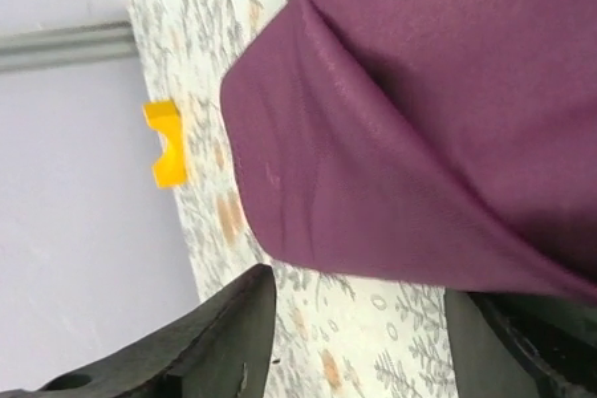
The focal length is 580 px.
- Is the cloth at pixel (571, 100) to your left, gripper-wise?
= no
